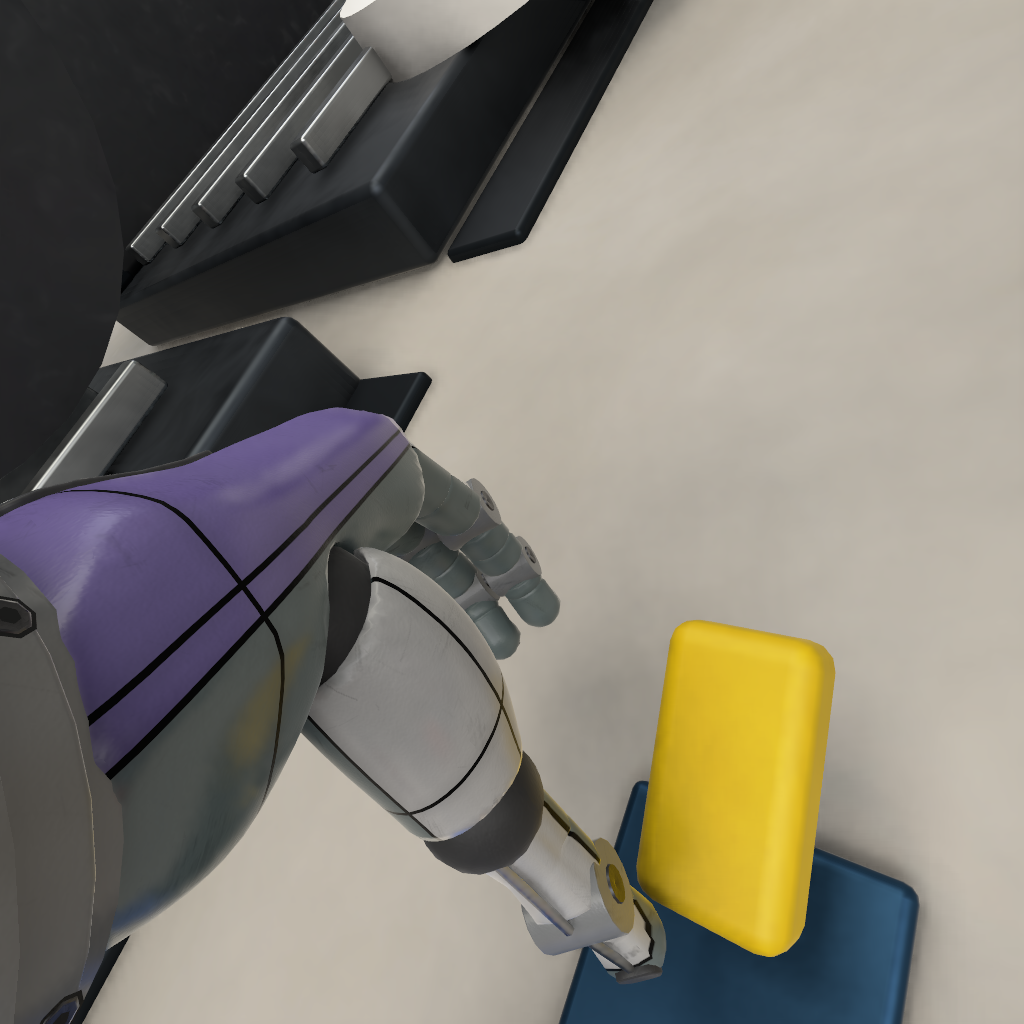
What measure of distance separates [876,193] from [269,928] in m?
0.422

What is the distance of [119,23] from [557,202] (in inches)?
31.98

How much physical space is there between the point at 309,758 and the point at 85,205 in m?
0.414

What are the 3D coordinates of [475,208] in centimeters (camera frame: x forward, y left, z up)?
(51.9, 3.0, 25.1)

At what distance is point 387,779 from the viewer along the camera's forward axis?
0.301 ft

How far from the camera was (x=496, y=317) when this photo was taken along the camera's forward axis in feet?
1.398

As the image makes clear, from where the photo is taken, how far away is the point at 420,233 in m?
0.508

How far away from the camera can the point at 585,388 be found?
0.334m

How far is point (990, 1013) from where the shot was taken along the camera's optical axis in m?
0.141

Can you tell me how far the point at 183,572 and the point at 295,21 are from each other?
1309mm

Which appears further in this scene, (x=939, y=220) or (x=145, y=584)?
(x=939, y=220)

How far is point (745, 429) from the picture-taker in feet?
0.860

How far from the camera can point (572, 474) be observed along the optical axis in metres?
0.305

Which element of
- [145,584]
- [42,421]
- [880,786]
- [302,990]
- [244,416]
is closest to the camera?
[145,584]

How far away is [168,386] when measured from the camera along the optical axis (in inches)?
19.36

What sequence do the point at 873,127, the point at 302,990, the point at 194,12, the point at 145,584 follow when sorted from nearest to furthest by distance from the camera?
1. the point at 145,584
2. the point at 302,990
3. the point at 873,127
4. the point at 194,12

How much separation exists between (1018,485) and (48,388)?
537 millimetres

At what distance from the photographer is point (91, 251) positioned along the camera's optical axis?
1.460ft

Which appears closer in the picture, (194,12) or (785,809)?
(785,809)

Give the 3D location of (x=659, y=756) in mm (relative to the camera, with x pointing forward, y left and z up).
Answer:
(146, -34, -57)

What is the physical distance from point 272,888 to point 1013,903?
0.266 meters

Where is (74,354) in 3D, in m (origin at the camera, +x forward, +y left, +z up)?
(0.442, 0.308, 0.111)

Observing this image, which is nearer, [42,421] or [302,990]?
[302,990]
